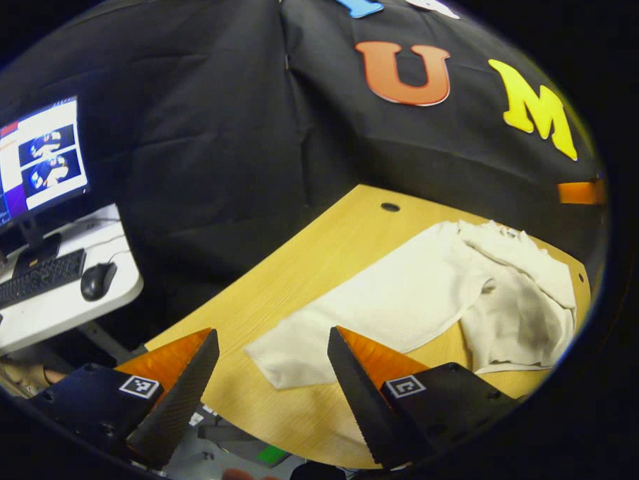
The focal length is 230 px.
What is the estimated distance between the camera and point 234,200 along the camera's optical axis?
73.6 cm

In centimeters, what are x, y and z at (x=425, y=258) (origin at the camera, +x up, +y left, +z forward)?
(-3.8, -20.0, 39.0)

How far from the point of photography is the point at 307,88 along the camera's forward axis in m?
0.626

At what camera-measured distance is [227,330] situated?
243 millimetres

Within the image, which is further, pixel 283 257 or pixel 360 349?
pixel 283 257

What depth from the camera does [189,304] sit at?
2.783 ft

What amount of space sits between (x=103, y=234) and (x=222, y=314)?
0.465m

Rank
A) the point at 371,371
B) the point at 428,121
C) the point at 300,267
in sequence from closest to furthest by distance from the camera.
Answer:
the point at 371,371
the point at 300,267
the point at 428,121

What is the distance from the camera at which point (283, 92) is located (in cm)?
62.7

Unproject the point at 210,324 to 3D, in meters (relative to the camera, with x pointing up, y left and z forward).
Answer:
(-0.125, 0.135, 0.245)

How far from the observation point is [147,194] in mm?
568

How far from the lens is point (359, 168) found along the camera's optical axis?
74.9cm

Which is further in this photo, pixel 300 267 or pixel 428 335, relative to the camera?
pixel 300 267

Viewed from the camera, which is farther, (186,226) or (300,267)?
(186,226)

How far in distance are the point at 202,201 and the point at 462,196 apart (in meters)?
0.850

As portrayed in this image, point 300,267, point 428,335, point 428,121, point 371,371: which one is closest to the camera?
point 371,371

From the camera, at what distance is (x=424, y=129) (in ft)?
1.821

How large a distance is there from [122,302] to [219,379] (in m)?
0.240

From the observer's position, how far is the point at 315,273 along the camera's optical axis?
35.0cm

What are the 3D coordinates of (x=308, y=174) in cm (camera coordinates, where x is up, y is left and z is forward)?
(28.1, 3.7, 83.1)

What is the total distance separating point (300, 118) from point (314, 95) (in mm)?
115

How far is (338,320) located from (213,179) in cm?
64.7

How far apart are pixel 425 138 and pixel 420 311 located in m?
0.568
